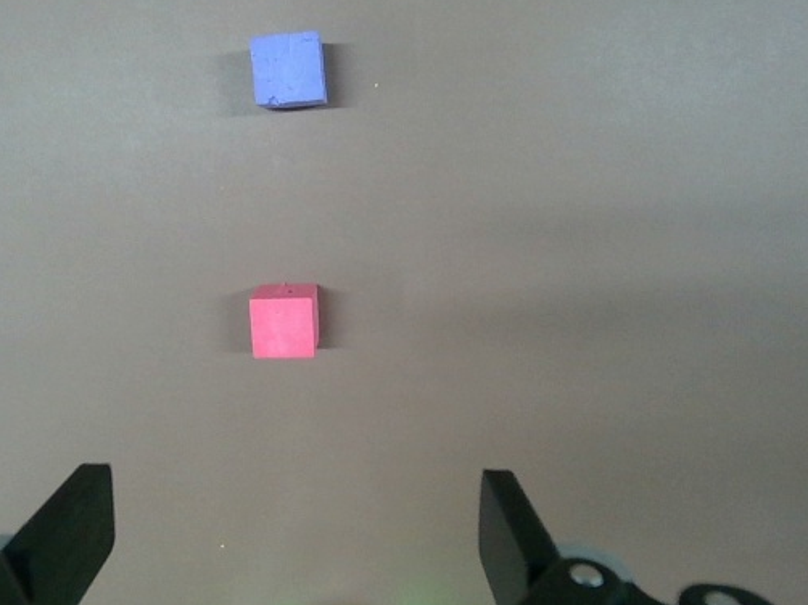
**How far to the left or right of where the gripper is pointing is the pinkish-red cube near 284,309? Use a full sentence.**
The lateral offset of the pinkish-red cube near 284,309 from the gripper fingertips is 4.0cm left.

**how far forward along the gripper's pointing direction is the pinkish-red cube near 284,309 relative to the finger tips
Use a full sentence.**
Along where the gripper points, the separation between its tips and the pinkish-red cube near 284,309 is 42.7cm.

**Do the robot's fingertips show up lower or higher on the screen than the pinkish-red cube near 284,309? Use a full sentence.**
The robot's fingertips are lower in the photo.

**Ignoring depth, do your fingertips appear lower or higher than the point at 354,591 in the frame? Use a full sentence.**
The fingertips are higher in the frame.

